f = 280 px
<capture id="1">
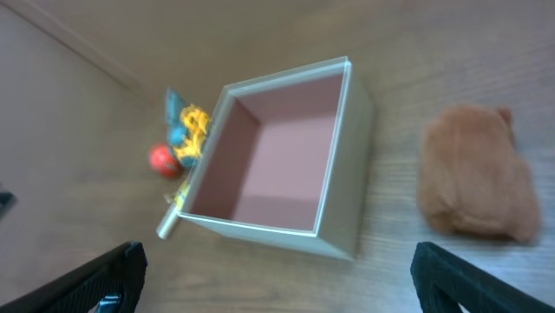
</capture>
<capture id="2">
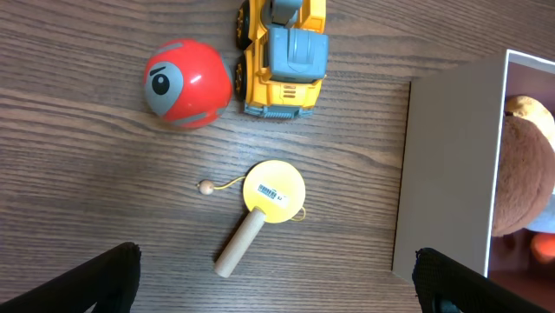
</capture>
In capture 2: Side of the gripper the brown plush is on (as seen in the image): right
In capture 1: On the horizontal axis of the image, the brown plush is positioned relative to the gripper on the right.
